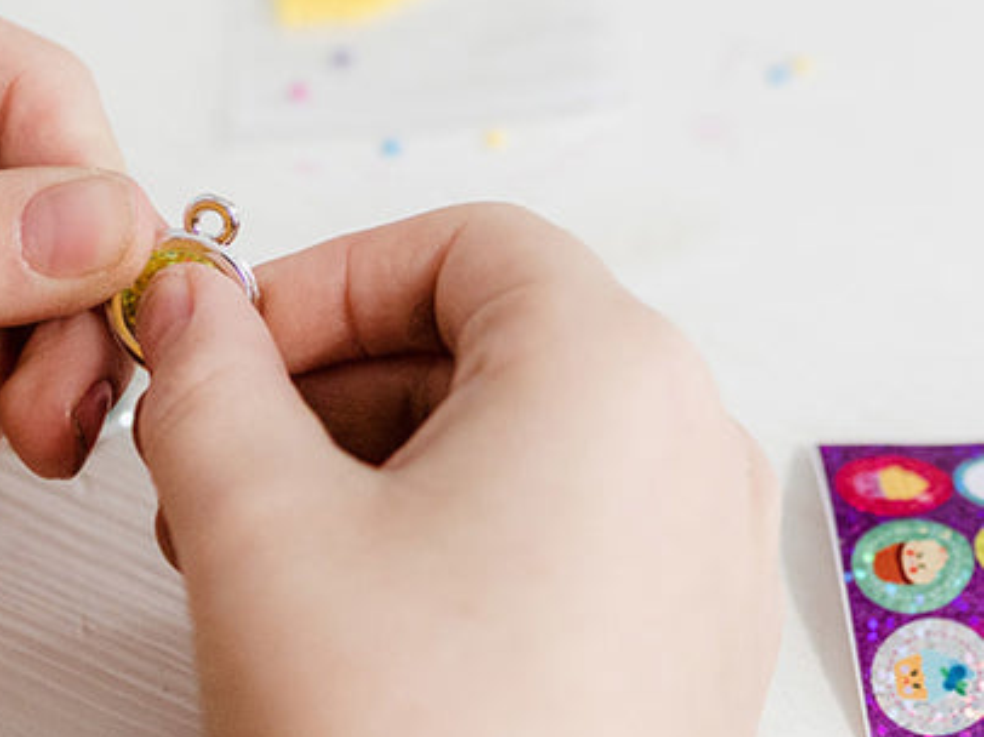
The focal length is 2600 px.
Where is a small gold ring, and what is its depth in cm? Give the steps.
Pixel: (182, 253)
Opposite edges: (112, 333), (238, 214)
Size in the image = √((238 − 112)² + (333 − 214)²) = 173 px
Physical size ≈ 1.9 cm
Distance from the camera = focal length × physical size / size in the image = 2600 × 1.9 / 173 = 28.6 cm
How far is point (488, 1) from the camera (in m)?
0.363
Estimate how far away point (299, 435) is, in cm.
24.8
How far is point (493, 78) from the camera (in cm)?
35.1
